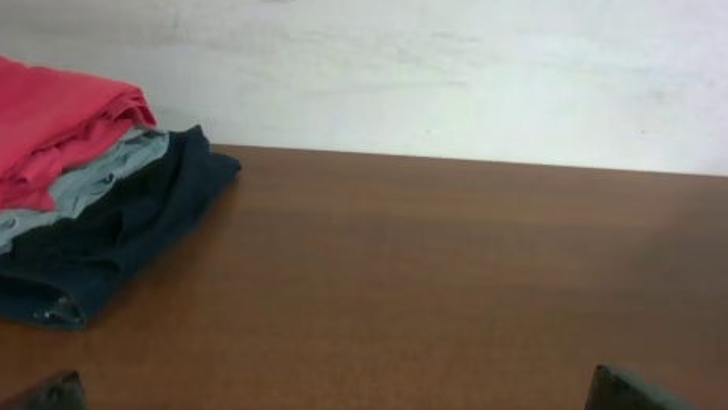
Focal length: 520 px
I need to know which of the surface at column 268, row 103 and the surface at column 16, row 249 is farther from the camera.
surface at column 268, row 103

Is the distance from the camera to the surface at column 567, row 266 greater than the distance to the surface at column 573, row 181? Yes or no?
No

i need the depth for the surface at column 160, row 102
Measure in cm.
58.9

